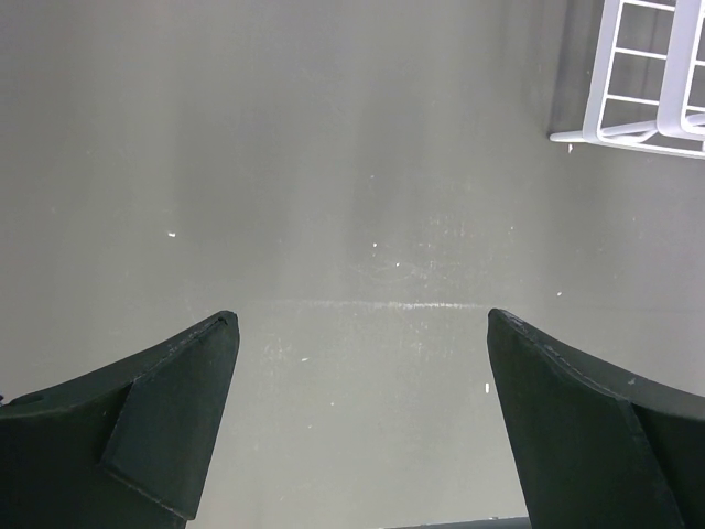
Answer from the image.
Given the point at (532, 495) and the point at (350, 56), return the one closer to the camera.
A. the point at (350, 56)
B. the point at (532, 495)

B. the point at (532, 495)

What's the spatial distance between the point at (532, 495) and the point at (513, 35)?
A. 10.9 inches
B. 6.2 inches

A. 10.9 inches

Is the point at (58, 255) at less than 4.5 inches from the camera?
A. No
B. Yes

A. No

